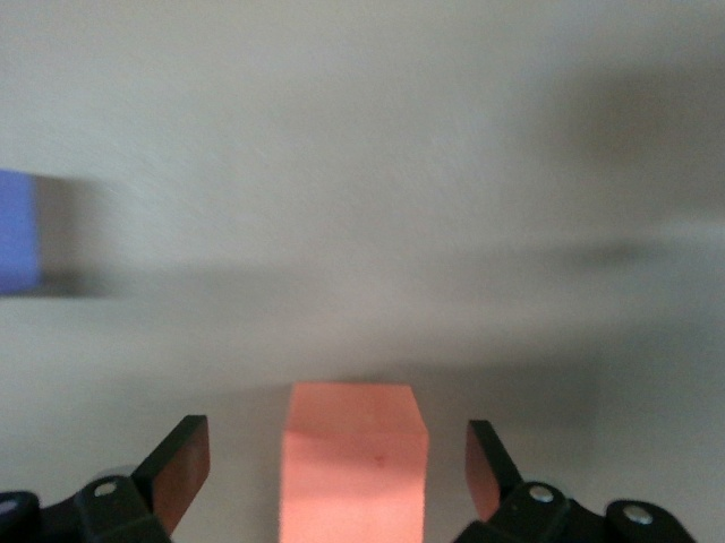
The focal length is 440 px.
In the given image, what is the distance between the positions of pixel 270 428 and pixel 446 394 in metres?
0.097

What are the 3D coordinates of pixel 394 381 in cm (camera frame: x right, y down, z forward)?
(1.5, 5.7, 23.5)

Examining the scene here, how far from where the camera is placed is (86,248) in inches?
8.80

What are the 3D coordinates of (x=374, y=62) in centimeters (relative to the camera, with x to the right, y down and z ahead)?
(0.4, -10.6, 21.6)

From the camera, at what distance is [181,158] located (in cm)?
21.9

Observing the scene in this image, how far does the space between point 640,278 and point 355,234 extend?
15.4cm

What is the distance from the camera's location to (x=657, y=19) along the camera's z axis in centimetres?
21.7

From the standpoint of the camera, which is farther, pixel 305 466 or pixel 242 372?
pixel 242 372

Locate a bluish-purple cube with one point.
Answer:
(17, 232)

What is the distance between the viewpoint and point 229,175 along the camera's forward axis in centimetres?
22.1

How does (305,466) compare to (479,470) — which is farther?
(305,466)

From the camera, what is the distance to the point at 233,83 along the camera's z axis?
0.706 ft

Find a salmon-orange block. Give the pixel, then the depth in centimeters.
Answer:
[352,464], 17.8 centimeters

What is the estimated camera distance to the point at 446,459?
0.793 ft

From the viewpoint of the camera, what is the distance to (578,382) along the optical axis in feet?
0.784

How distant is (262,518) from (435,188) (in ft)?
0.671

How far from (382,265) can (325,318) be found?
41 millimetres

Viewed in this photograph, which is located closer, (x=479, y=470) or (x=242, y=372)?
(x=479, y=470)

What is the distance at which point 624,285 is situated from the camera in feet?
0.765
